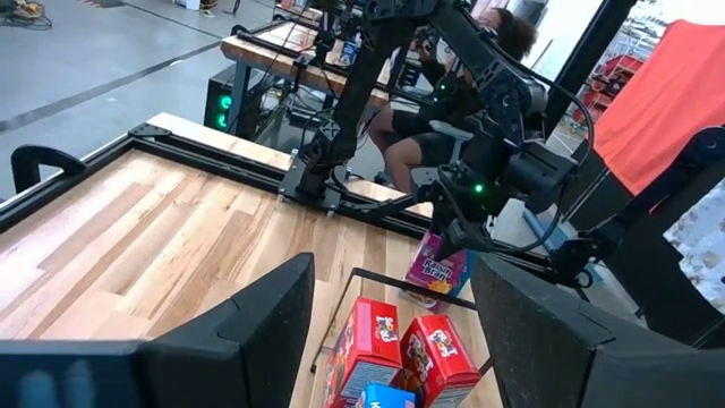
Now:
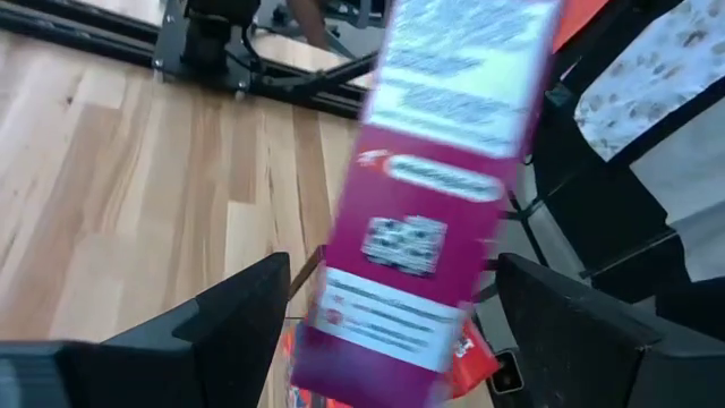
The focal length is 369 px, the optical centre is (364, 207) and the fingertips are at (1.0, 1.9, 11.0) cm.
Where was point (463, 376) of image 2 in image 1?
[446, 368]
